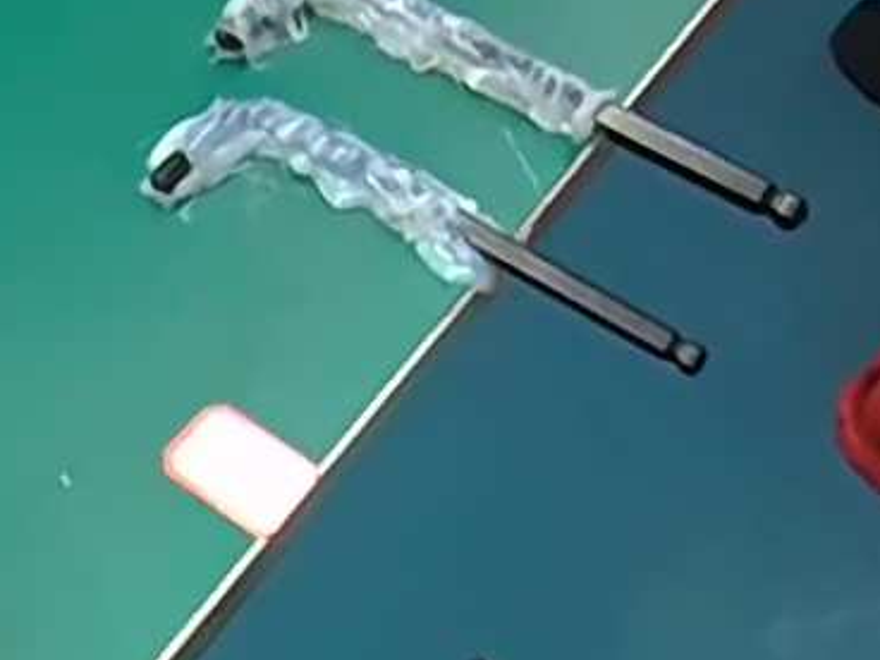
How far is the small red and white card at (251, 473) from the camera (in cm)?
37.9
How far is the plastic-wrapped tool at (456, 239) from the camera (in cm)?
43.2
